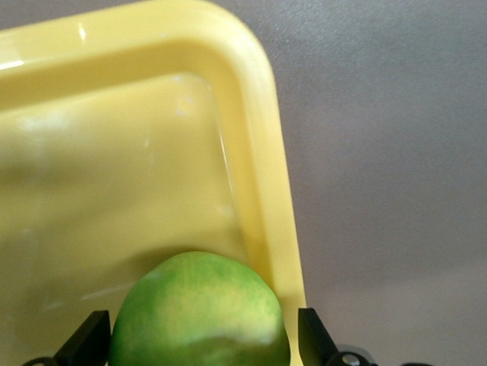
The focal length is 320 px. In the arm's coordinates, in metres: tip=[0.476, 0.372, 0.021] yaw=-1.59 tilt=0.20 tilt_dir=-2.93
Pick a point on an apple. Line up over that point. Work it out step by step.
Apple: pixel (199, 330)
Spot straight below the gripper: (204, 315)
Error right in the image ≈ -0.002 m
Error up in the image ≈ 0.027 m, ignoring height (the point only appears below the landing spot because of the viewpoint)
Image right, in the arm's axes = (cos(yaw), sin(yaw)) = (cos(-1.59), sin(-1.59)) = (-0.019, -1.000)
Image up, in the arm's axes = (-sin(yaw), cos(yaw)) = (1.000, -0.019)
Move = error right * image right + error up * image up = -0.002 * (-0.019, -1.000) + 0.027 * (1.000, -0.019) = (0.027, 0.001) m
New position = tip + move = (0.476, 0.372) + (0.027, 0.001) = (0.503, 0.373) m
Length of the move = sqrt(0.027^2 + 0.001^2) = 0.027 m
Lined up before moving (within 0.02 m)? 0.027 >= 0.02, so no
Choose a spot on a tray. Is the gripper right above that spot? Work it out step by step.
Tray: pixel (122, 147)
Spot straight below the gripper: (204, 315)
Error right in the image ≈ -0.036 m
Error up in the image ≈ 0.085 m
Image right, in the arm's axes = (cos(yaw), sin(yaw)) = (cos(-1.59), sin(-1.59)) = (-0.019, -1.000)
Image up, in the arm's axes = (-sin(yaw), cos(yaw)) = (1.000, -0.019)
Move = error right * image right + error up * image up = -0.036 * (-0.019, -1.000) + 0.085 * (1.000, -0.019) = (0.086, 0.034) m
New position = tip + move = (0.476, 0.372) + (0.086, 0.034) = (0.562, 0.406) m
Length of the move = sqrt(0.086^2 + 0.034^2) = 0.092 m
Lined up (within 0.02 m)? 0.092 >= 0.02, so no
